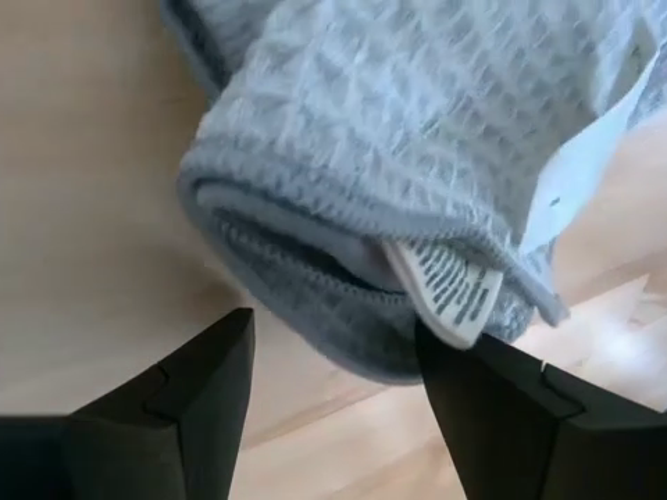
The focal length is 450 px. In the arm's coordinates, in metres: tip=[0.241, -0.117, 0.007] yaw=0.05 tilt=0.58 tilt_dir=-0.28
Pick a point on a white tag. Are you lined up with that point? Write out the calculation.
White tag: at (449, 284)
Where the gripper would land: (338, 333)
Error right in the picture ≈ 0.007 m
Error up in the picture ≈ 0.025 m
Picture right, in the arm's axes = (cos(yaw), sin(yaw)) = (cos(0.05), sin(0.05)) = (0.999, 0.050)
Picture up, in the arm's axes = (-sin(yaw), cos(yaw)) = (-0.050, 0.999)
Move = error right · picture right + error up · picture up = 0.007 · (0.999, 0.050) + 0.025 · (-0.050, 0.999) = (0.006, 0.025) m
Target = tip + move = (0.241, -0.117) + (0.006, 0.025) = (0.247, -0.092) m
Distance to move = √(0.006² + 0.025²) = 0.026 m
Lined up (within 0.02 m)? 0.026 ≥ 0.02, so no
